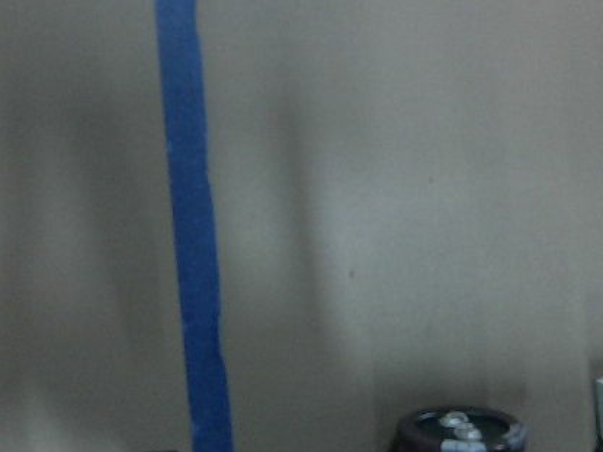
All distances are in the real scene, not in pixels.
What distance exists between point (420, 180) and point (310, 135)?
0.03m

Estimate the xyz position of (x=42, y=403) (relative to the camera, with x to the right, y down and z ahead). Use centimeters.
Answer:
(-6.1, 4.2, 16.3)

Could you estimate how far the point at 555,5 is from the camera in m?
0.18

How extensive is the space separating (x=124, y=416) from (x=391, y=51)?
0.11m

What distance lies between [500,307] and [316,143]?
2.57 inches

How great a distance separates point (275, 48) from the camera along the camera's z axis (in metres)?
0.17

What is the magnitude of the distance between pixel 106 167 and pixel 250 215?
0.119 feet

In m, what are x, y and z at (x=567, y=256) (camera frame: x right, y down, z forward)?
(0.072, 0.008, 0.178)

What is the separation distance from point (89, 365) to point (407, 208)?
87 mm

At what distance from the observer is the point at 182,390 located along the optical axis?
167mm

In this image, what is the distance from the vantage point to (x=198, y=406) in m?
0.17

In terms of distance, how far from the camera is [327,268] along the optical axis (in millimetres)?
171

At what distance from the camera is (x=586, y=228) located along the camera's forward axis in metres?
0.18

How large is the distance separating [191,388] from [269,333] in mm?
23

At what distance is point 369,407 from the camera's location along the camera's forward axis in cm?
17.3

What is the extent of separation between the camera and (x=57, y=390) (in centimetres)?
16.4

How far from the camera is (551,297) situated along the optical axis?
178 millimetres

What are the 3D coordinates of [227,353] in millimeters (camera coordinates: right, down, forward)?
(-18, 32, 168)
